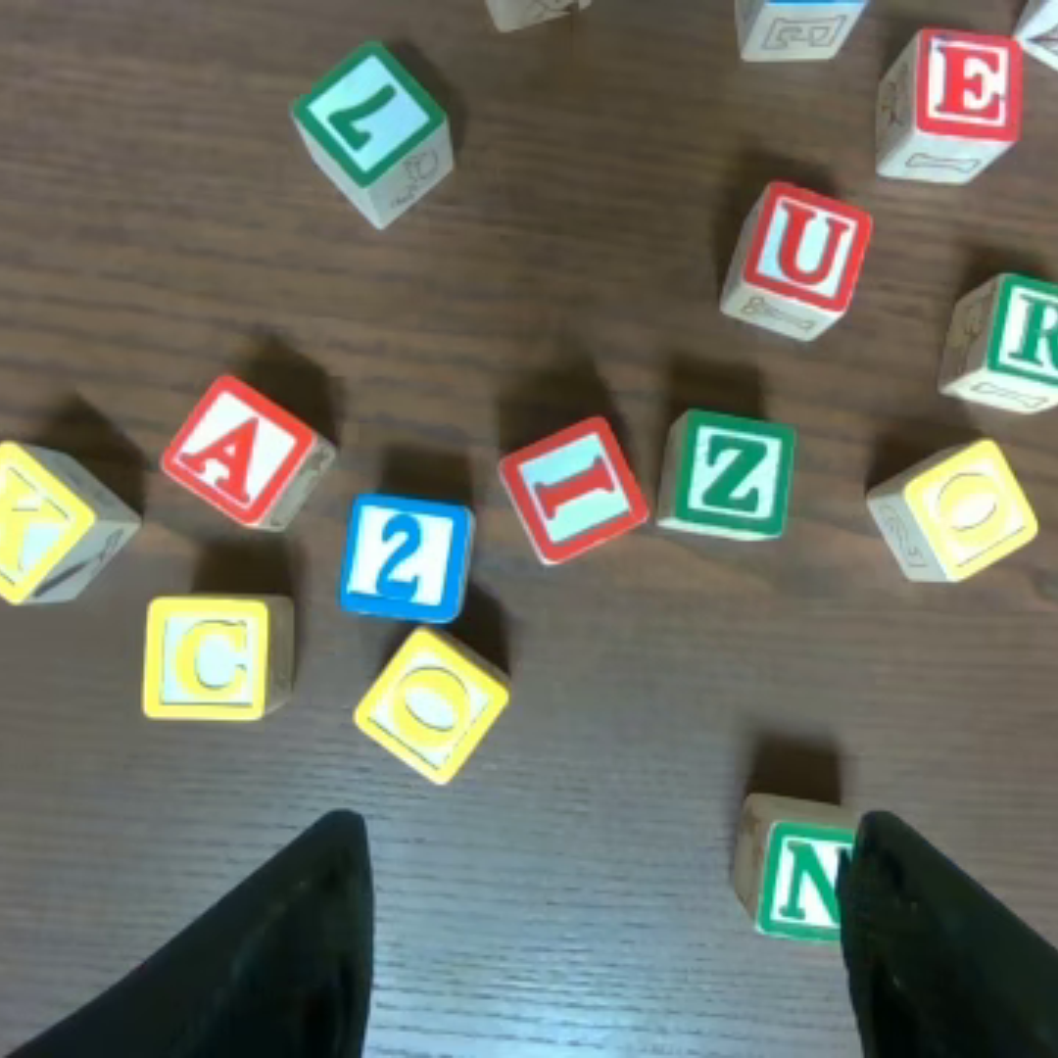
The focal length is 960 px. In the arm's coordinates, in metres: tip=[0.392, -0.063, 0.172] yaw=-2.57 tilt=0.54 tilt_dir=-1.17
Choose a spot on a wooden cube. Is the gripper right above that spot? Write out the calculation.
Wooden cube: pixel (950, 104)
Where the gripper would land: (530, 692)
Error right in the image ≈ 0.110 m
Error up in the image ≈ 0.162 m
Image right, in the arm's axes = (cos(yaw), sin(yaw)) = (cos(-2.57), sin(-2.57)) = (-0.841, -0.541)
Image up, in the arm's axes = (-sin(yaw), cos(yaw)) = (0.541, -0.841)
Move = error right × image right + error up × image up = 0.110 × (-0.841, -0.541) + 0.162 × (0.541, -0.841) = (-0.005, -0.196) m
Goal = tip + move = (0.392, -0.063) + (-0.005, -0.196) = (0.387, -0.259) m
Length of the move = √((-0.005)² + (-0.196)²) = 0.196 m
Lined up (within 0.02 m)? 0.196 ≥ 0.02, so no
